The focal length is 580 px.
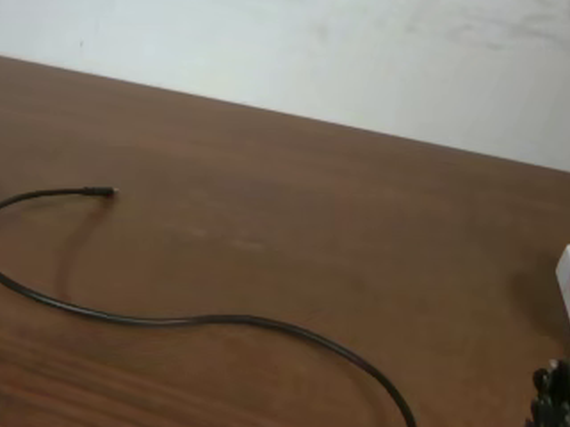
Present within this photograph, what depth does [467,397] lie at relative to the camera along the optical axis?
13.03 inches

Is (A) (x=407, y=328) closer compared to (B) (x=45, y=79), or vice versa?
(A) (x=407, y=328)

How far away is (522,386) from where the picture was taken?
34.4 cm

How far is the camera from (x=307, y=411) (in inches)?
12.08

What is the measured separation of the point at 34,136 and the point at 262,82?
240mm

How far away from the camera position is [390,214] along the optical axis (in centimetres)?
48.6

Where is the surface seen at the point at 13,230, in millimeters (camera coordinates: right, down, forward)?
(-188, 11, 397)

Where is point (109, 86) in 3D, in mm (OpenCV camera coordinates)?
(-196, -143, 632)

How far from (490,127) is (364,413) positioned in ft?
1.280

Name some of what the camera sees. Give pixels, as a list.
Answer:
- cable (223, 319)

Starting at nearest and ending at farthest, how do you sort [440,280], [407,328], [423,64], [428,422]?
1. [428,422]
2. [407,328]
3. [440,280]
4. [423,64]

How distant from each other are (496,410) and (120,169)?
33.4cm

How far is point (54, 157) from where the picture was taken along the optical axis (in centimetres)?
48.9

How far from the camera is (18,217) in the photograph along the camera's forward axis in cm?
40.9

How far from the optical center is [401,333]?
1.202ft

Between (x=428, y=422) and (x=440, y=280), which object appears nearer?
(x=428, y=422)

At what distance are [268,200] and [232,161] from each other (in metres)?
0.070

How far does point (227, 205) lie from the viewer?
0.464 m
